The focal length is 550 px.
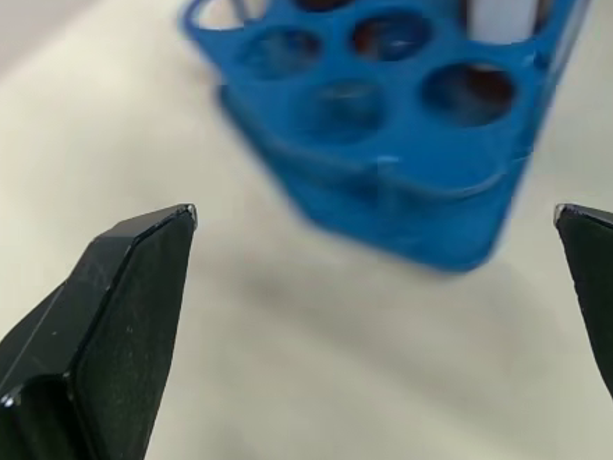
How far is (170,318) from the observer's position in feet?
0.303

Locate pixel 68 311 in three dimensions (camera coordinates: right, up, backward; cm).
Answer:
(-2.8, -1.0, -6.7)

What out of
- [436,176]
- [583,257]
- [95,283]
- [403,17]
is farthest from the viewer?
[403,17]

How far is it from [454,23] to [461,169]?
0.059 m

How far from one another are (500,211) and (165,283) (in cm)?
11.9

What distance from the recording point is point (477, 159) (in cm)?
14.1

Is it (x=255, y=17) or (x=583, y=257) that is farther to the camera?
(x=255, y=17)

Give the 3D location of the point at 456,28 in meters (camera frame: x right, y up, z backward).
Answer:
(0.048, 0.064, -0.169)

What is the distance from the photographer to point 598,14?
8.39 inches

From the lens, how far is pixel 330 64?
0.563ft

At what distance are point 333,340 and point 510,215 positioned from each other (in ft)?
0.230

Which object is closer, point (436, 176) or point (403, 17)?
point (436, 176)

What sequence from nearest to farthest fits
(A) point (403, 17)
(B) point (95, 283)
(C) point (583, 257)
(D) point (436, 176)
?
(B) point (95, 283) → (C) point (583, 257) → (D) point (436, 176) → (A) point (403, 17)

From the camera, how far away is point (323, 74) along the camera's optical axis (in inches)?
6.69

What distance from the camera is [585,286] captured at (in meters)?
0.092

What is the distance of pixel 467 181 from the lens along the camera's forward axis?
5.48 inches

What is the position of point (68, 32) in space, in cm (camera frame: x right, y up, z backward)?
(-12.5, 10.4, -28.8)

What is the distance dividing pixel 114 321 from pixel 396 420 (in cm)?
9.8

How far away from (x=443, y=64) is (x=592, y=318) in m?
0.097

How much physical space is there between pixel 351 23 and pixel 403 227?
0.230 ft

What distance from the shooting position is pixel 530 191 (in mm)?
179

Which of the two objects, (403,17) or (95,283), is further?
(403,17)

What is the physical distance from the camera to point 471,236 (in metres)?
0.167
